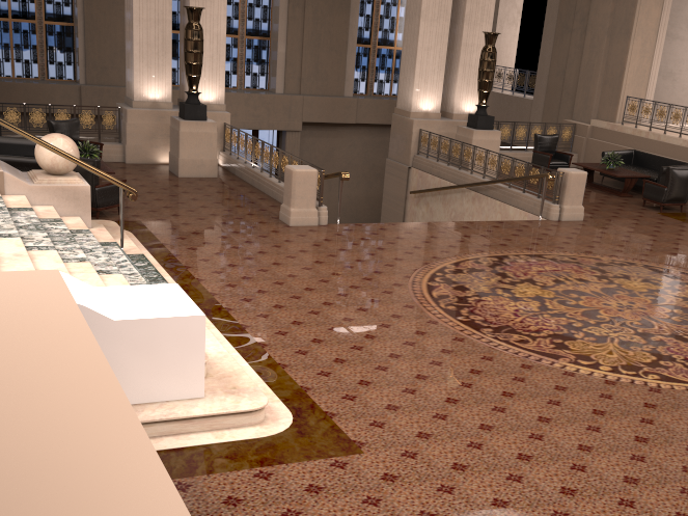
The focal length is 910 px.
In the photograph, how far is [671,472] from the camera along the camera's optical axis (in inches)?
260

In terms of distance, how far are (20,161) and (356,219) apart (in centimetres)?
1545

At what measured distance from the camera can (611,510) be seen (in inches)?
236

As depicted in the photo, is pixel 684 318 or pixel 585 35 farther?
pixel 585 35

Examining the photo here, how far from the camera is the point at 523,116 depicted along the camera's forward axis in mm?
24538

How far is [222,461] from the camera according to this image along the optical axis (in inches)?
247

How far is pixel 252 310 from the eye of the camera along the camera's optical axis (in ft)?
31.4

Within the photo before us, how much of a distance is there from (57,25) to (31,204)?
555 inches

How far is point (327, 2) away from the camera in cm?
2549

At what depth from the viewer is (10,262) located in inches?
302

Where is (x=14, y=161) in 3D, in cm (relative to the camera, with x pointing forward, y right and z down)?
(1319, -460, -132)

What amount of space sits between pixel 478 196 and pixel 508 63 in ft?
32.1

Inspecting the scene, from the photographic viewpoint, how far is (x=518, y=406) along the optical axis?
25.0 ft

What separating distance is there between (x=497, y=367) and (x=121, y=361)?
3598mm

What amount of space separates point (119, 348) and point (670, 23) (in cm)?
2448

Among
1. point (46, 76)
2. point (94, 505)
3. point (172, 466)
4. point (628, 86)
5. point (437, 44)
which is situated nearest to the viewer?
point (94, 505)

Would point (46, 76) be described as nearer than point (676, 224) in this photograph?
No

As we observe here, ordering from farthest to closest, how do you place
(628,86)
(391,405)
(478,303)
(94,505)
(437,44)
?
(628,86) > (437,44) > (478,303) > (391,405) > (94,505)

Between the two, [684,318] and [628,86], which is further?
[628,86]

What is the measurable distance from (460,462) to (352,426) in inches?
36.7

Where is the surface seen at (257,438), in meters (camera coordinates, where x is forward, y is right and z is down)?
(6.66, -0.64, 1.33)

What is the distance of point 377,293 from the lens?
34.6ft

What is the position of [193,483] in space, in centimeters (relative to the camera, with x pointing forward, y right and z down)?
(595, -100, 149)
